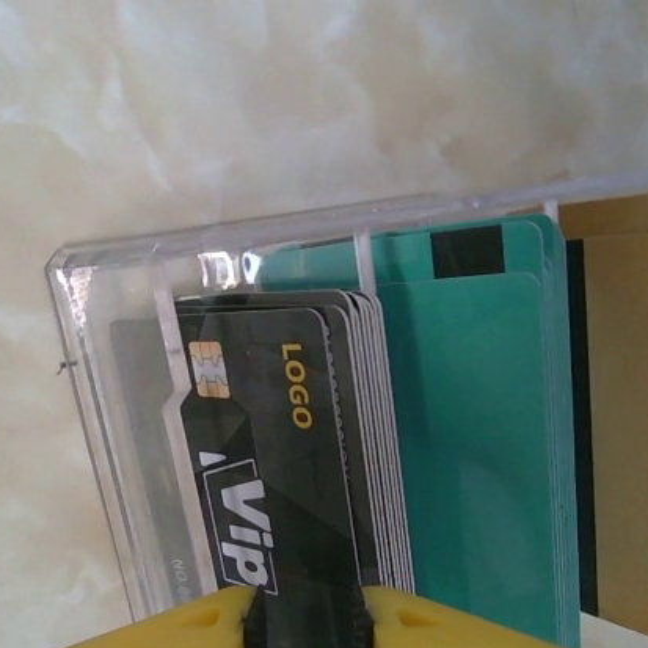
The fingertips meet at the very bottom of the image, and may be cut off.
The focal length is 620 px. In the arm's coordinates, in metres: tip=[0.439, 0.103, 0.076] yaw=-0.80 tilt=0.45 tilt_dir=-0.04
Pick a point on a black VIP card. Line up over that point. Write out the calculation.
Black VIP card: pixel (261, 408)
Where the gripper would land: (259, 541)
Gap right in the picture ~ 0.000 m
Gap up in the picture ~ 0.027 m
Picture right, in the arm's axes = (cos(yaw), sin(yaw)) = (cos(-0.80), sin(-0.80)) = (0.697, -0.717)
Picture up, in the arm's axes = (-sin(yaw), cos(yaw)) = (0.717, 0.697)
Move = gap right * picture right + gap up * picture up = 0.000 * (0.697, -0.717) + 0.027 * (0.717, 0.697) = (0.019, 0.019) m
New position = tip + move = (0.439, 0.103) + (0.019, 0.019) = (0.458, 0.122) m
Distance to move = sqrt(0.019**2 + 0.019**2) = 0.027 m
Lined up to begin with (within 0.02 m)? 0.027 >= 0.02, so no
